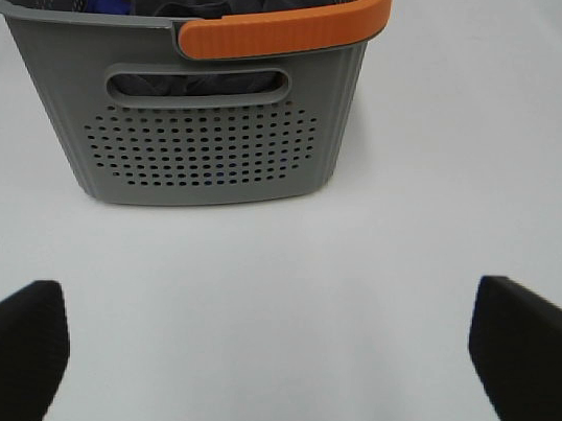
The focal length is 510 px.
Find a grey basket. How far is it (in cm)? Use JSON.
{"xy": [258, 145], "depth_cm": 39.0}
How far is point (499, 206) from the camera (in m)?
0.459
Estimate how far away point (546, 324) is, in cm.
9.4
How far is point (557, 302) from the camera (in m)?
0.399
